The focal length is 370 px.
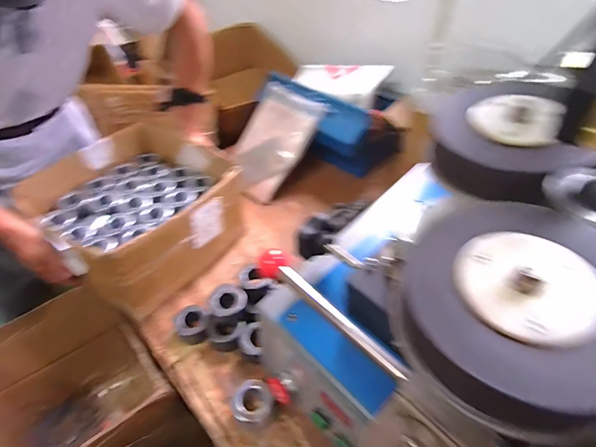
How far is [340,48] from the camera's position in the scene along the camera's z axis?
1.307m

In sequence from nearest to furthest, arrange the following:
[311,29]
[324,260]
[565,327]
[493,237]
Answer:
[565,327] < [493,237] < [324,260] < [311,29]

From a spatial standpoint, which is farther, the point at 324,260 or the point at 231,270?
the point at 231,270

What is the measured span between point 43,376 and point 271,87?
2.907 ft

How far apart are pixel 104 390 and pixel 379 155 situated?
0.893 m

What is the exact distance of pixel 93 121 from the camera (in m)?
0.869

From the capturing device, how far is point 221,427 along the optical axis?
544mm

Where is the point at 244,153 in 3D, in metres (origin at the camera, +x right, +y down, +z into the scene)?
(-0.142, -0.184, 0.959)

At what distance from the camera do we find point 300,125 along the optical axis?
0.921 meters

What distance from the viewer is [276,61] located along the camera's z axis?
1391 mm

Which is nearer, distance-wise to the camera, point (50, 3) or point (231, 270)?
point (50, 3)

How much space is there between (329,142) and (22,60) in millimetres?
621

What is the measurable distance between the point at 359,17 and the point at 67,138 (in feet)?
3.186

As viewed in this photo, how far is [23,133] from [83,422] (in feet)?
2.095

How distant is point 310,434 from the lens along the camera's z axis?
0.531m

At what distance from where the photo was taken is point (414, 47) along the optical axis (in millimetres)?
895

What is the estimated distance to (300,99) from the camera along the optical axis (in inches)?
37.90

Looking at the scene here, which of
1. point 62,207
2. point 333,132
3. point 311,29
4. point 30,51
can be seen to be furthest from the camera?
point 311,29

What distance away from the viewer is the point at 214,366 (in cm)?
61.3

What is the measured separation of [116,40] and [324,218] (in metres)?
1.480

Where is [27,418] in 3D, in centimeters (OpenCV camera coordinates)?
(-58.6, 42.2, 77.6)

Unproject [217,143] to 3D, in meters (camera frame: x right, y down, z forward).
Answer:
(-0.236, -0.235, 1.062)
